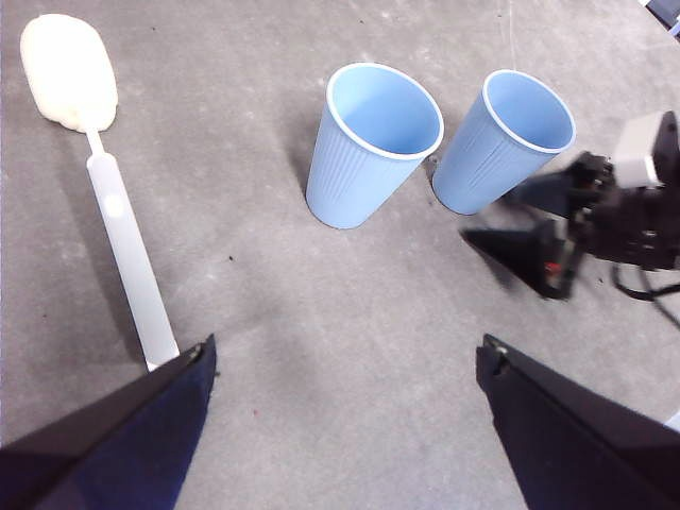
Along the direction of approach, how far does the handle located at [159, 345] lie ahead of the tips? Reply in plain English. The along-axis distance from the fingertips to the handle located at [159, 345] works out to 0.141 metres.
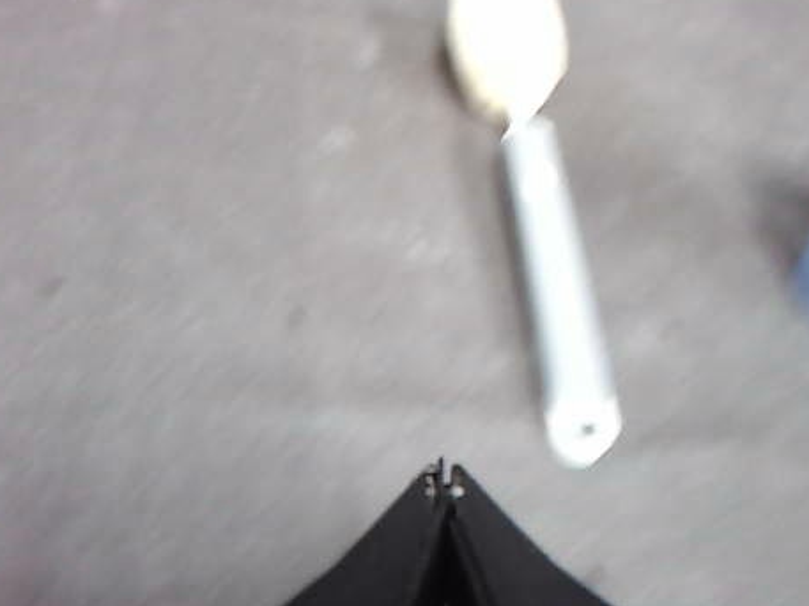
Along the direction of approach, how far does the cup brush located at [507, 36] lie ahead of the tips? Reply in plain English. The along-axis distance from the fingertips to the cup brush located at [507, 36] works out to 0.282 metres.
